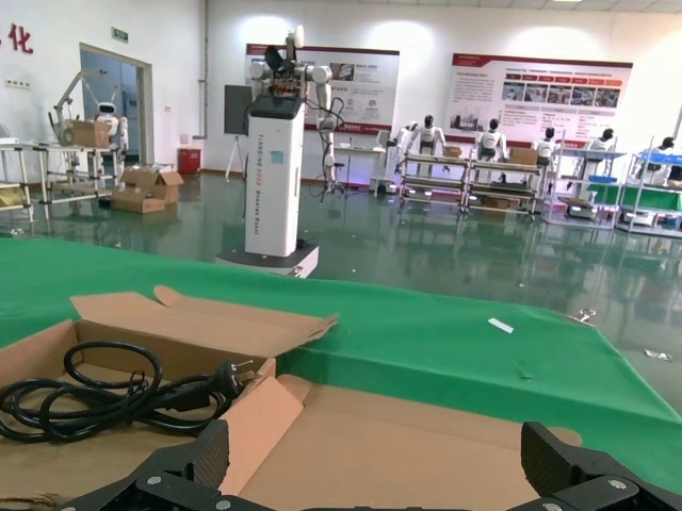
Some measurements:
Query: Which is closest to the camera between pixel (165, 434) and pixel (419, 274)? Tell me briefly.
Result: Pixel (165, 434) is closer to the camera.
Query: farther from camera: pixel (97, 97) or pixel (314, 381)? Tell me briefly.
Result: Pixel (97, 97) sits farther back.
Query: How far off is pixel (52, 332) from whoever took this picture? Tell me briefly.
Result: The depth is 18.0 inches.
Query: What's the range from the camera to pixel (400, 366)? Tell me briefly.
Result: About 19.8 inches.
